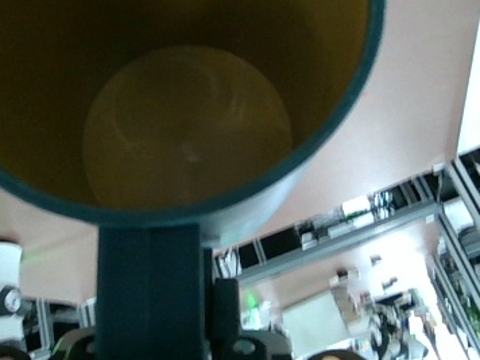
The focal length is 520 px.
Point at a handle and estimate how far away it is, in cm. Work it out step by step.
Location: (148, 267)
Endpoints: (97, 307), (204, 303)
Apparent size = sqrt((204 - 97)^2 + (307 - 303)^2) = 107 px
Actual size: about 1.9 cm
Depth = focal length * actual size / apparent size = 520 * 1.9 / 107 = 9.2 cm
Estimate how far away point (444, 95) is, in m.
1.05
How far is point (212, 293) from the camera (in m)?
0.14
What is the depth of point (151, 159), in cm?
16.2
